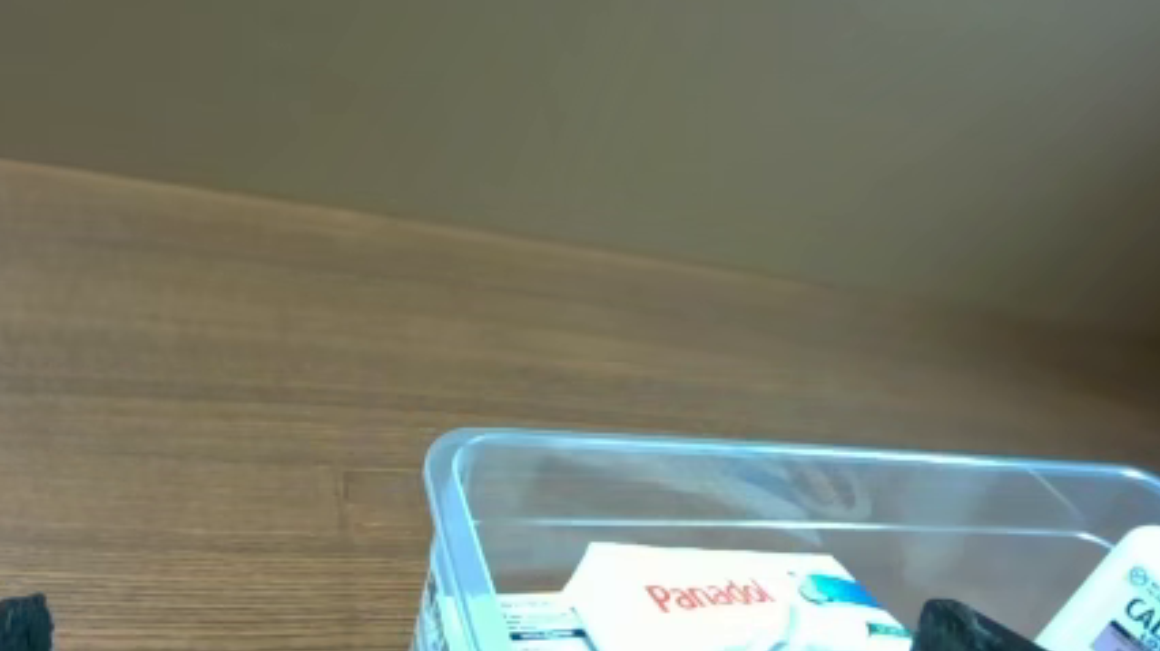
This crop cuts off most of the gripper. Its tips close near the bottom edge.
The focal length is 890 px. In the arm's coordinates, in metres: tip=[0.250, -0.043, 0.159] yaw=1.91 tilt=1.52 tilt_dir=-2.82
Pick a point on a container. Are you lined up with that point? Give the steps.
Container: pixel (984, 532)
Going straight down, the gripper lands: below the picture
Gap right in the picture: about 0.242 m
Gap up in the picture: about 0.205 m
Picture right, in the arm's axes = (cos(yaw), sin(yaw)) = (cos(1.91), sin(1.91)) = (-0.333, 0.943)
Picture up, in the arm's axes = (-sin(yaw), cos(yaw)) = (-0.943, -0.333)
Move = gap right * picture right + gap up * picture up = 0.242 * (-0.333, 0.943) + 0.205 * (-0.943, -0.333) = (-0.274, 0.160) m
New position = tip + move = (0.250, -0.043) + (-0.274, 0.160) = (-0.024, 0.117) m
Length of the move = sqrt((-0.274)^2 + 0.160^2) = 0.317 m
Lined up (within 0.02 m)? 0.317 >= 0.02, so no
